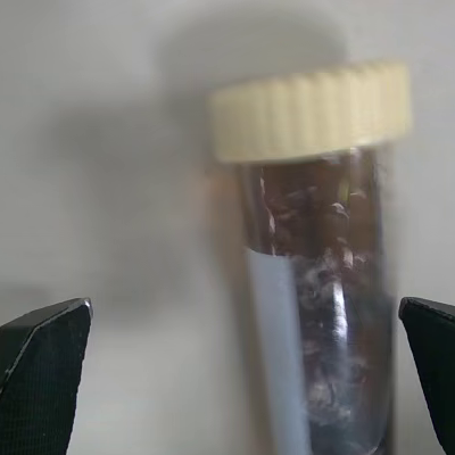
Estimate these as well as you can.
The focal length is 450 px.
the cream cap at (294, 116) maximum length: 3.8 centimeters
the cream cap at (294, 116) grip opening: 1.4 centimeters
